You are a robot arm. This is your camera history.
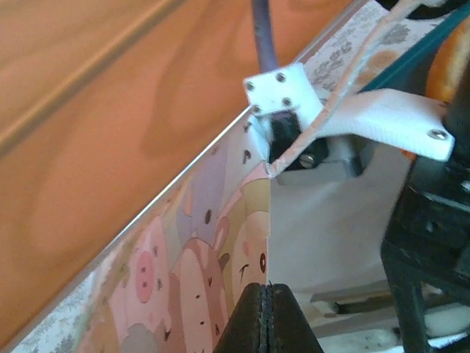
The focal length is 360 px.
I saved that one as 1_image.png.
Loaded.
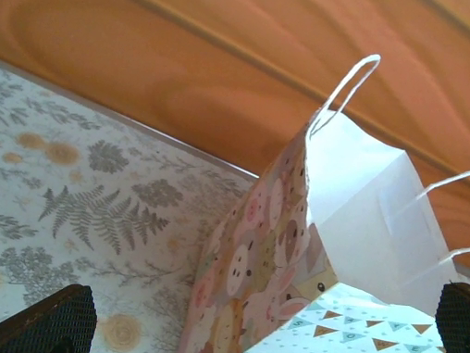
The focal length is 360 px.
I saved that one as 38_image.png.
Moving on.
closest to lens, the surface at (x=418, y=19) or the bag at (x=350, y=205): the bag at (x=350, y=205)
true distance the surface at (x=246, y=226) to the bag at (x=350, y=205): 12 cm
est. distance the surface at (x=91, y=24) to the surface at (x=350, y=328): 53 cm
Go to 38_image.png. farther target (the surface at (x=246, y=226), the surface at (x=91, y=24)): the surface at (x=91, y=24)
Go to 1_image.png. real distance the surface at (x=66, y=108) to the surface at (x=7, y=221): 16 cm
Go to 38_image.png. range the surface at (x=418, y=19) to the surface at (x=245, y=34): 25 cm
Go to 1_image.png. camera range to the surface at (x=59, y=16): 42 cm
